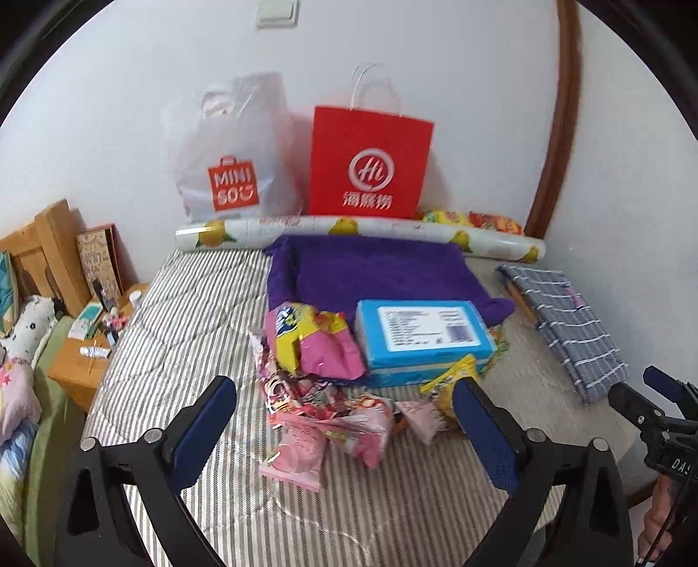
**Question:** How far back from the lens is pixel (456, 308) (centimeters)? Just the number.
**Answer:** 32.2

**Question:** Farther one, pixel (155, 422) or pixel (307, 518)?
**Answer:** pixel (155, 422)

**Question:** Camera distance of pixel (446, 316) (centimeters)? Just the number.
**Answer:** 30.8

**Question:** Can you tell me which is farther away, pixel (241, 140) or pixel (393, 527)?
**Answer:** pixel (241, 140)

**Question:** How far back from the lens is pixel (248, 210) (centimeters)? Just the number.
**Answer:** 45.3

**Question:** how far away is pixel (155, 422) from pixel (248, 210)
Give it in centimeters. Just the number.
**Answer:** 38.5

